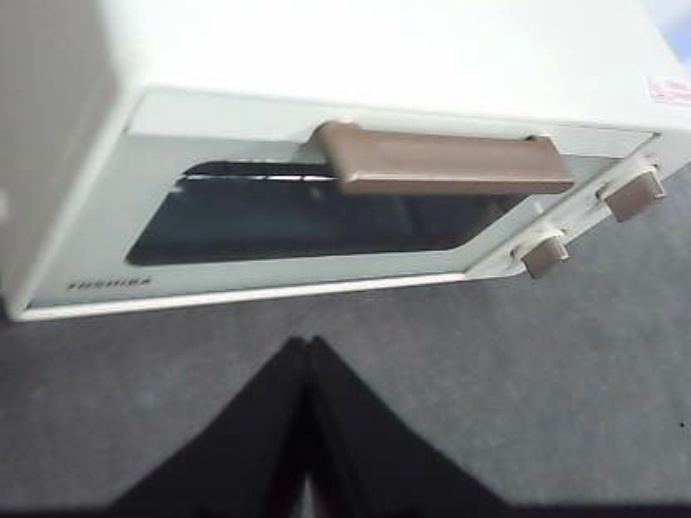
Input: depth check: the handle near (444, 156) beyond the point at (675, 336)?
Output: no
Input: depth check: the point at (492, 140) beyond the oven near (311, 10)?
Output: yes
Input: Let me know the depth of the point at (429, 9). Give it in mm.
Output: about 344 mm
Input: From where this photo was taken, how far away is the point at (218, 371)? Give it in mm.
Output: about 429 mm
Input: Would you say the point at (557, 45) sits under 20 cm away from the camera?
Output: no
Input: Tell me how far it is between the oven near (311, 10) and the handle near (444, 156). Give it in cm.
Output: about 8.1 cm
